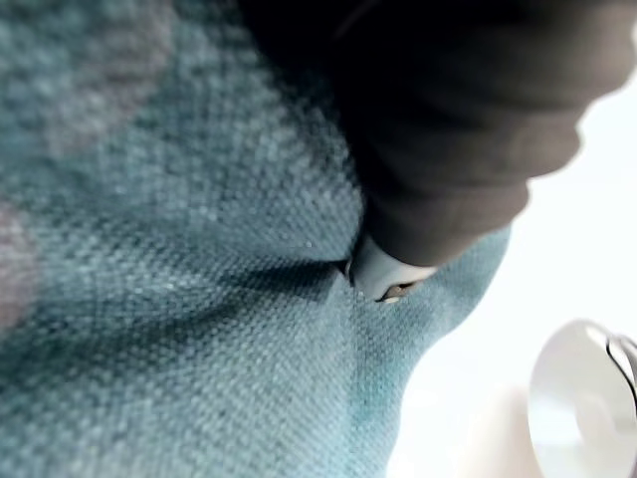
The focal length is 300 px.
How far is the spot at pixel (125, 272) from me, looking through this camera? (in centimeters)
about 6.6 cm
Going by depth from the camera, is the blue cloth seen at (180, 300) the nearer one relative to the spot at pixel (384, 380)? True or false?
true
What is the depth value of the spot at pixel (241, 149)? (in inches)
about 2.4 in
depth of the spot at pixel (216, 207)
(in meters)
about 0.067 m
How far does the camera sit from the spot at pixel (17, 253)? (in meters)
about 0.060 m
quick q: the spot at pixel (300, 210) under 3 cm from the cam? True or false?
false
